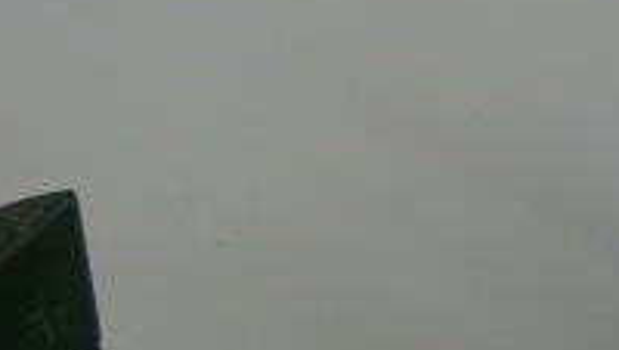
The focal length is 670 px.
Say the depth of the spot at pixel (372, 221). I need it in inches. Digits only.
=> 7.9
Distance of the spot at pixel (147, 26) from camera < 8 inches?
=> No
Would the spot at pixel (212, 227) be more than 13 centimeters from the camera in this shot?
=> Yes
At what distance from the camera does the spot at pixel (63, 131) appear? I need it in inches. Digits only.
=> 9.2
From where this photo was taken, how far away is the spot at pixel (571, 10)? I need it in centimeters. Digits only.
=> 24.9
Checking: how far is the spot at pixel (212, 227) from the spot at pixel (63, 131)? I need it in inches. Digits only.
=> 2.6
